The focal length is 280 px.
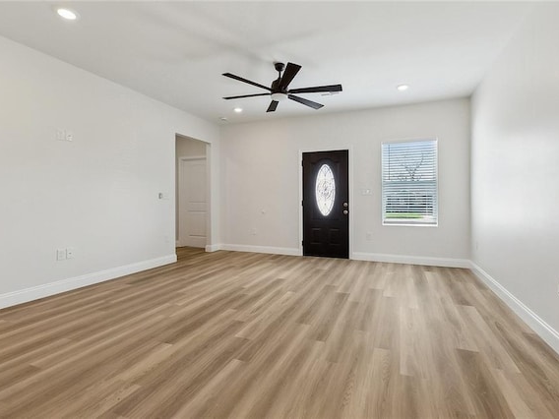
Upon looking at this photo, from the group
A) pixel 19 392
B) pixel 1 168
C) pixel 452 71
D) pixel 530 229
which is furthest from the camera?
pixel 452 71

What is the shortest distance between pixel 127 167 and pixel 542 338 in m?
5.36

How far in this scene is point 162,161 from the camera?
5.16 metres

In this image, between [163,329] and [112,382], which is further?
[163,329]

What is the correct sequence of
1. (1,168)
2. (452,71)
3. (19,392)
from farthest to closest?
(452,71) → (1,168) → (19,392)

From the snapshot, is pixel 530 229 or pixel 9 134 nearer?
pixel 530 229

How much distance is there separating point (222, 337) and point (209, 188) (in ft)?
15.1

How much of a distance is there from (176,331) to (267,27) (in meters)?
3.04

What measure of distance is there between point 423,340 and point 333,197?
12.1 feet

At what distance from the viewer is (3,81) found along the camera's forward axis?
3129 millimetres

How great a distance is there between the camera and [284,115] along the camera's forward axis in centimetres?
591

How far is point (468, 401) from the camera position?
1553 millimetres

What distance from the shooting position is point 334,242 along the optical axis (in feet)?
18.7

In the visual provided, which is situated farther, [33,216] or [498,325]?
[33,216]

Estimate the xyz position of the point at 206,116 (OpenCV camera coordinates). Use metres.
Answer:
(-1.55, -1.97, 6.03)

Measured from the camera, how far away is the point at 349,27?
2.83 metres

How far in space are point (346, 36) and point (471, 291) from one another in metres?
3.40

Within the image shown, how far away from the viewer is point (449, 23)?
2737 millimetres

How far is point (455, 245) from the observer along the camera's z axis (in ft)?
16.0

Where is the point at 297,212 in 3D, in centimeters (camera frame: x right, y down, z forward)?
(40, 7, 600)

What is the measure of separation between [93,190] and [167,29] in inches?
94.8

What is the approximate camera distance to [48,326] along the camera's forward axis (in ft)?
8.73

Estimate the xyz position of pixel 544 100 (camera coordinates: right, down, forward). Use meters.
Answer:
(2.18, -0.89, 2.25)
